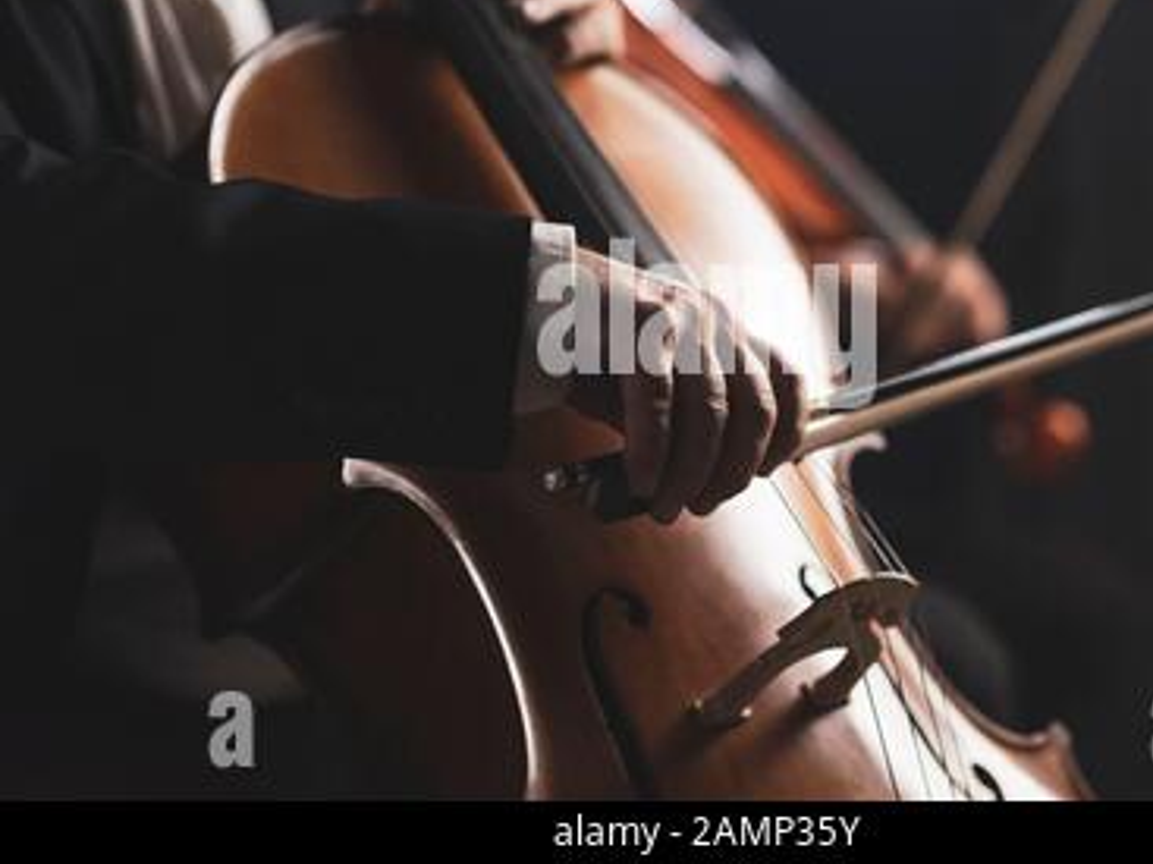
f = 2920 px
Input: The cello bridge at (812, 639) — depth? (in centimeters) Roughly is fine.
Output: Maybe 136 centimeters.
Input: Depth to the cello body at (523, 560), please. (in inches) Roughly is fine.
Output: It's roughly 55 inches from the lens.
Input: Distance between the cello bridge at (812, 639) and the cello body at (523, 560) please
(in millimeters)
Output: Roughly 149 millimeters.
